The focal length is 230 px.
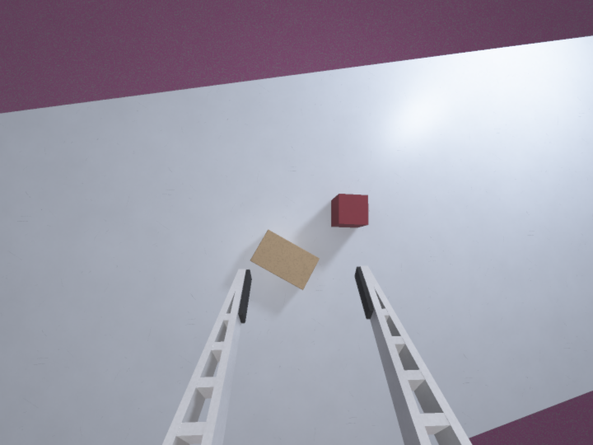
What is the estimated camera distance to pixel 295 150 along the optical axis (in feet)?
1.091

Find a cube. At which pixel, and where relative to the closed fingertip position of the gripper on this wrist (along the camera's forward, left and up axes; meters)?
[349,211], offset (0.155, -0.063, 0.043)

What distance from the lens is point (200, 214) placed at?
307 millimetres

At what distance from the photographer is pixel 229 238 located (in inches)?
12.11

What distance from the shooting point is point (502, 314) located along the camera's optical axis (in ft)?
1.103

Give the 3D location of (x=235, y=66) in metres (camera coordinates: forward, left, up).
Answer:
(1.013, 0.265, 0.684)

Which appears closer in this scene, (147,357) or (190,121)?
(147,357)

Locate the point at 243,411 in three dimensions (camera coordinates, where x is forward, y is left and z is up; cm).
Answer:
(28.4, 6.5, -23.2)

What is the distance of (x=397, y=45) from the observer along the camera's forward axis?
111.6cm

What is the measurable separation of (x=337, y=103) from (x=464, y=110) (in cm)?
21.1

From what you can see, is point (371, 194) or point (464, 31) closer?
point (371, 194)

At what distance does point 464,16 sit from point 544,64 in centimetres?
118.4

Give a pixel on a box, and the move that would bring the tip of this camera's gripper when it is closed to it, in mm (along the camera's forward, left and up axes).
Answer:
[285, 259], offset (156, 18, -18)

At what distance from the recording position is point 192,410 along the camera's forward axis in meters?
0.084

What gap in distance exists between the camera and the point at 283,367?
295mm

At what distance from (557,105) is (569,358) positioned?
15.86 inches

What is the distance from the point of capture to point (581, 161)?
38.5cm

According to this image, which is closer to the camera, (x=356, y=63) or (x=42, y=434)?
(x=42, y=434)

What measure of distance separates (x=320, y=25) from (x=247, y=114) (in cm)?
108.9
